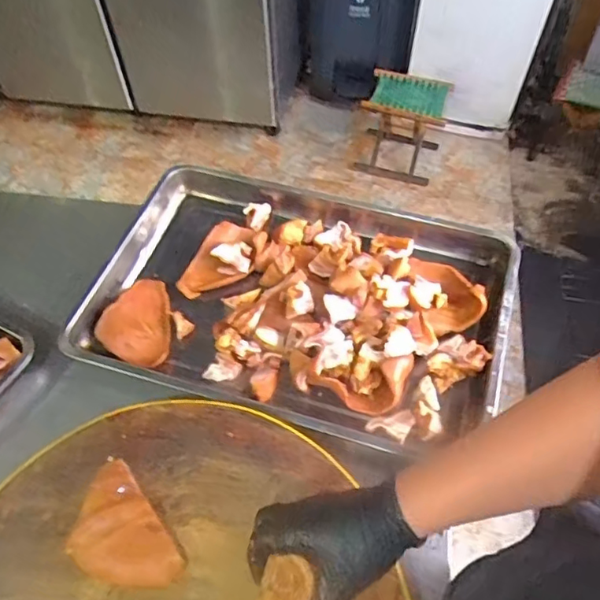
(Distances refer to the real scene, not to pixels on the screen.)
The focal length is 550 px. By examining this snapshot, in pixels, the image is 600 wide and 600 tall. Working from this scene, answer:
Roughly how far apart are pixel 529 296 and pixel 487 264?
1.172m

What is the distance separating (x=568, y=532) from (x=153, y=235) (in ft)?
2.397

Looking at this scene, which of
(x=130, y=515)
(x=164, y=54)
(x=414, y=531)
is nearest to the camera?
(x=414, y=531)

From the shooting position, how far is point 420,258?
879mm

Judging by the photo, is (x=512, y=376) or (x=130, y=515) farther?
(x=512, y=376)

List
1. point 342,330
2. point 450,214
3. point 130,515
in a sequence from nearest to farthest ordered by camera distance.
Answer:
1. point 130,515
2. point 342,330
3. point 450,214

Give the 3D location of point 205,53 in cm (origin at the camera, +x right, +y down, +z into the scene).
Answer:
(-33.5, -86.8, 194.7)

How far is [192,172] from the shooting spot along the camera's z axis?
93.9cm

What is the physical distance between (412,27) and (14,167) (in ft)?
5.766

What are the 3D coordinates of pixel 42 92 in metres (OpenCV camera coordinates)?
(-1.036, -0.833, 2.218)

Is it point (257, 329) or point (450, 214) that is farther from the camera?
point (450, 214)

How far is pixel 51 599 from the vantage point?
0.544 metres

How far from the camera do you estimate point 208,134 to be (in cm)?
224.9

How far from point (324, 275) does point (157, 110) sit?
163.8 centimetres

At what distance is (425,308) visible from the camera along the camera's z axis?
31.13 inches

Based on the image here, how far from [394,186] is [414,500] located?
1.956 meters

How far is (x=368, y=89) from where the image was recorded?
95.62 inches

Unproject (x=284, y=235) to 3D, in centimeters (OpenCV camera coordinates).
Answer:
(-2.4, -10.3, 87.9)

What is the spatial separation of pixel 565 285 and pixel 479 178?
59.3cm

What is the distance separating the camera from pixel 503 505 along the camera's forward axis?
0.427m

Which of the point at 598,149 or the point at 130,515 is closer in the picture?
the point at 130,515

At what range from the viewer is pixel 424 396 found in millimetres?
723

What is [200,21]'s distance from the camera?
1.821m
